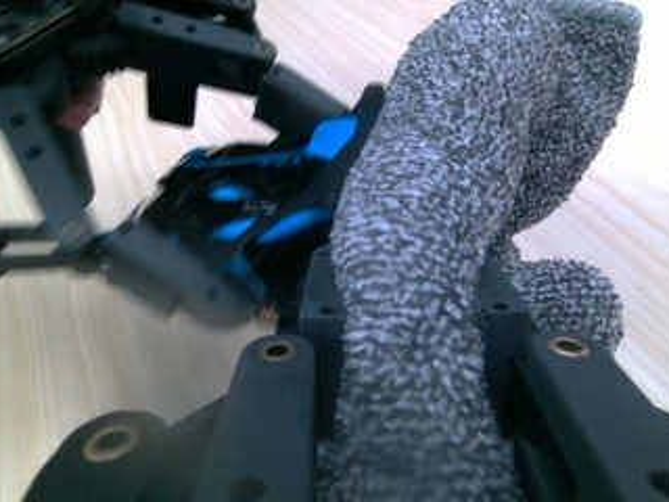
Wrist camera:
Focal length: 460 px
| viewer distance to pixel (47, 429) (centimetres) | 24.1 |
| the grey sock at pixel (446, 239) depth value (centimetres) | 7.3 |
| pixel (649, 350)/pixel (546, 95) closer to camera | pixel (546, 95) |
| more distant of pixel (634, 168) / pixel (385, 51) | pixel (385, 51) |
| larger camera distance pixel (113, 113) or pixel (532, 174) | pixel (113, 113) |
